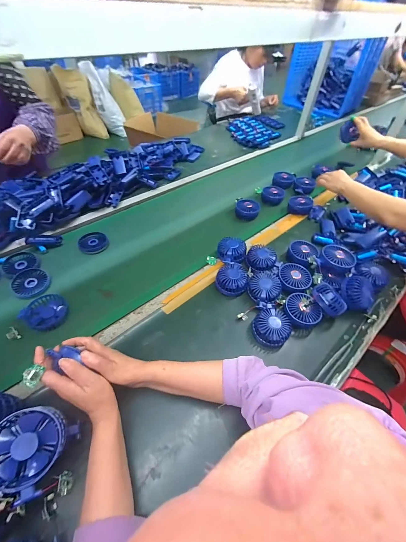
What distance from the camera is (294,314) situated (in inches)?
22.46

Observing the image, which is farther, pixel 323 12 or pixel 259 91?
pixel 259 91

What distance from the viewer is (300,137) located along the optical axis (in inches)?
51.63

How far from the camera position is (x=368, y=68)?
1.540 metres

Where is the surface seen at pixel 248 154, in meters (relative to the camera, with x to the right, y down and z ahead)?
(0.227, -0.574, 1.175)

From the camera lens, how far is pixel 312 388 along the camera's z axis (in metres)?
0.282

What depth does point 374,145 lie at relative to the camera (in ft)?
3.090

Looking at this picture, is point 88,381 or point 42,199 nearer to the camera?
point 88,381

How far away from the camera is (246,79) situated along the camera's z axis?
1.461 m

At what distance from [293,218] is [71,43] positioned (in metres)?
0.752

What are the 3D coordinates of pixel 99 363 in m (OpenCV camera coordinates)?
(-0.169, 0.152, 0.384)

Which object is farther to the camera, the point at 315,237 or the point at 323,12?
the point at 315,237

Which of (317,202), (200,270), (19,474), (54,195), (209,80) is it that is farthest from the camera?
(209,80)

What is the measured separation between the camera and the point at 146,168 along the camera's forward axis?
39.50 inches

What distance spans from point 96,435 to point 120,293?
36.0cm

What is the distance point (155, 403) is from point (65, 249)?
527 millimetres

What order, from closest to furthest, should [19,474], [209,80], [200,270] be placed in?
[19,474] < [200,270] < [209,80]

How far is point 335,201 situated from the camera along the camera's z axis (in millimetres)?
962

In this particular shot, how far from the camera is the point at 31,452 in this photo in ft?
1.040

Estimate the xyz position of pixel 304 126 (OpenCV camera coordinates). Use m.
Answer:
(0.553, -0.784, 1.298)

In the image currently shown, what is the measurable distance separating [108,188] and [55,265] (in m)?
0.357

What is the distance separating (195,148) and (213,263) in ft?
2.384

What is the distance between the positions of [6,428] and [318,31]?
84.8 centimetres
